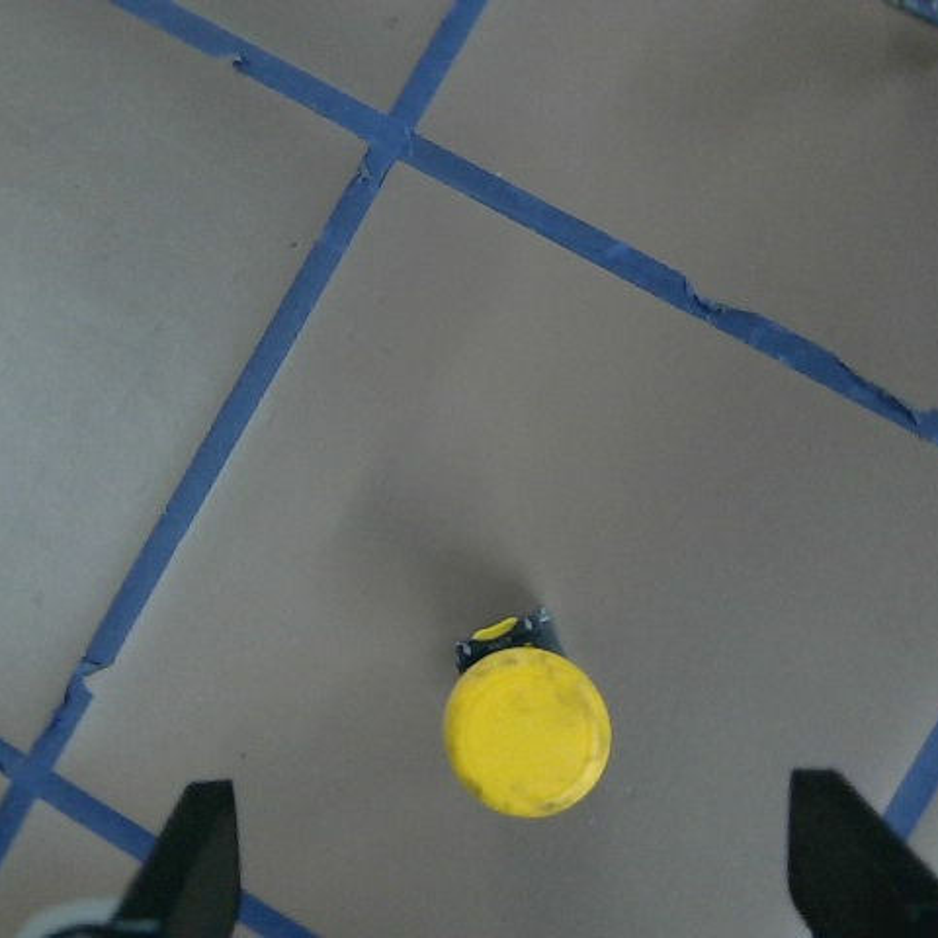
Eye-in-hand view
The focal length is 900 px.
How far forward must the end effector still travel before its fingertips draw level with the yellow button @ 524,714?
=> 58 mm.
